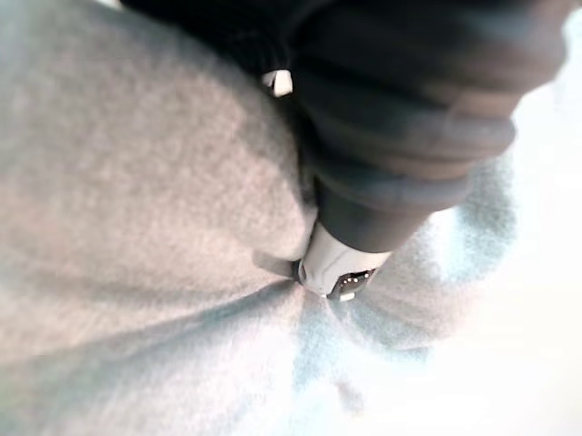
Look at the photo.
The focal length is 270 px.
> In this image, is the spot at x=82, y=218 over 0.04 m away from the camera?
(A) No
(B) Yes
B
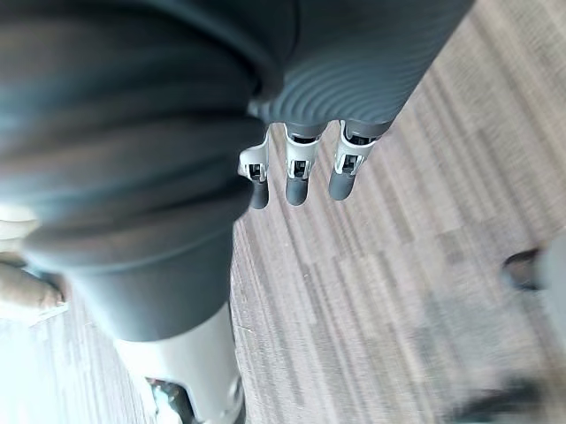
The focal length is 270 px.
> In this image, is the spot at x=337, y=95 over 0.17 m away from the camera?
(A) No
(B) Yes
A
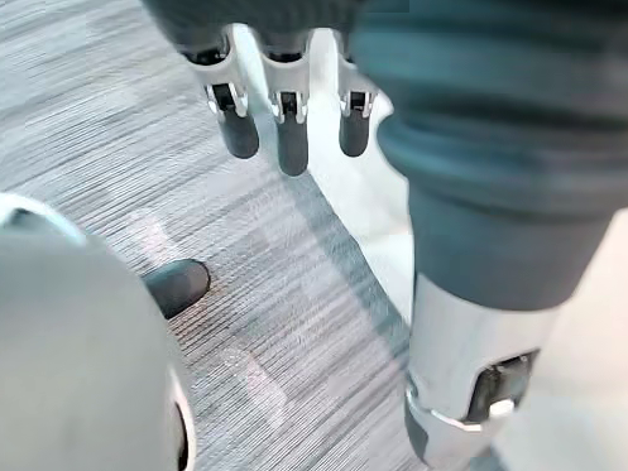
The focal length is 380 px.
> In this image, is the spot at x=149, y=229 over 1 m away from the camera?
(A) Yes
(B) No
B
